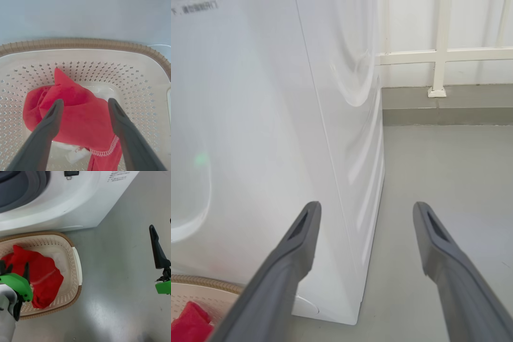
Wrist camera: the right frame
the white railing at [507, 52] depth value (m) = 0.735
how much farther the spot at [422, 67] is than the spot at [356, 294] (m) = 0.535
the spot at [209, 47] z-depth (m) = 0.125
lens-to-spot at [225, 231] distance (m) = 0.251
nearest pick (the spot at [189, 205], the spot at [261, 123]) = spot at [261, 123]
spatial distance the white railing at [507, 52] to the spot at [404, 76] (m) = 0.361
